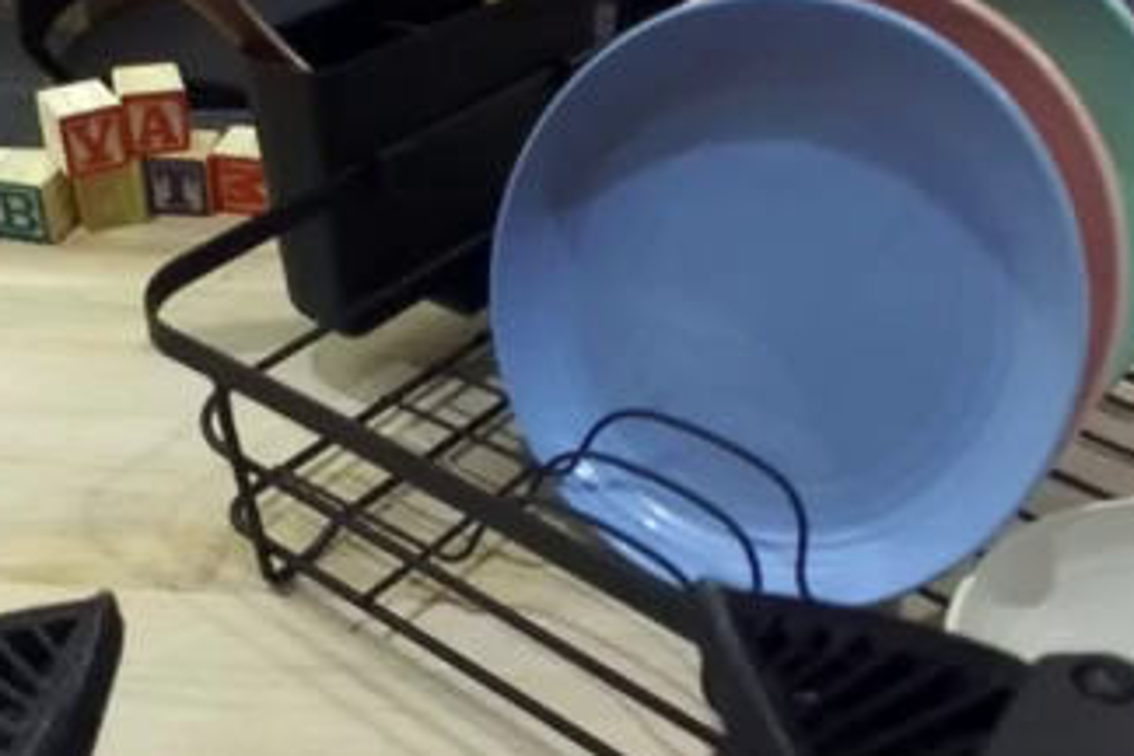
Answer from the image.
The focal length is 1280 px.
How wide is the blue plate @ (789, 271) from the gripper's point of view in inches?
6.7
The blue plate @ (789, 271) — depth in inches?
14.7
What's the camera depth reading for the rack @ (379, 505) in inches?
17.3
